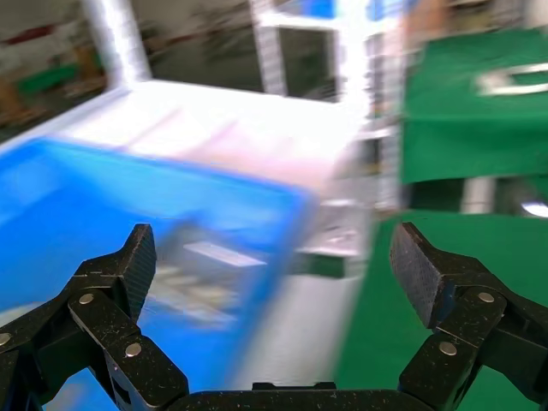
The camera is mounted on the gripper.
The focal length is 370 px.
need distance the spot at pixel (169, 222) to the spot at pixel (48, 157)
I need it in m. 0.212 m
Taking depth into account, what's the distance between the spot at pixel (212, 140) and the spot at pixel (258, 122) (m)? 0.095 m
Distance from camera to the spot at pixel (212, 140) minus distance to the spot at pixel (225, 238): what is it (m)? 0.228 m
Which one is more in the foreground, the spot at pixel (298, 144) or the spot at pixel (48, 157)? the spot at pixel (48, 157)
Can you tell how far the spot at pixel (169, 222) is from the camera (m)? 0.464 m
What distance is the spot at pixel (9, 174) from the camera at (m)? 0.469 m
